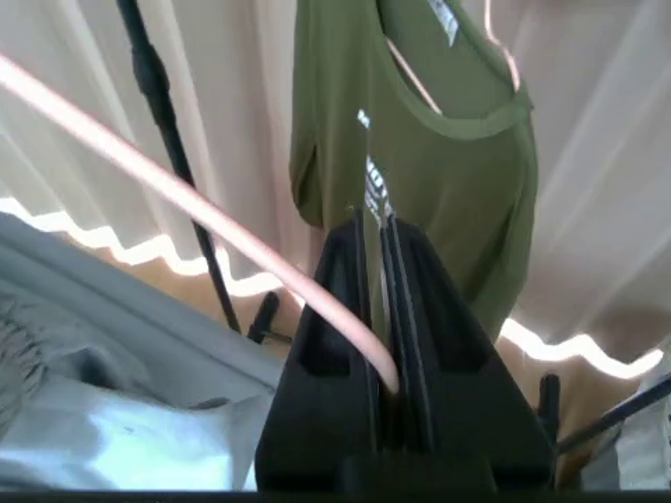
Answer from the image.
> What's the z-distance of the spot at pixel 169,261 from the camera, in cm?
Roughly 124.1 cm.
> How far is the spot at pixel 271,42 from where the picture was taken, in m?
Maybe 0.697 m.
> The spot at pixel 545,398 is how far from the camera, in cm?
The depth is 100.6 cm.
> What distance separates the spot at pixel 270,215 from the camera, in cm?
Somewhere near 105.7 cm.
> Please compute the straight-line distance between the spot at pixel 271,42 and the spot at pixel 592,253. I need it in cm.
They're about 64.4 cm apart.
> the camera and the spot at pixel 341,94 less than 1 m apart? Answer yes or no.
yes
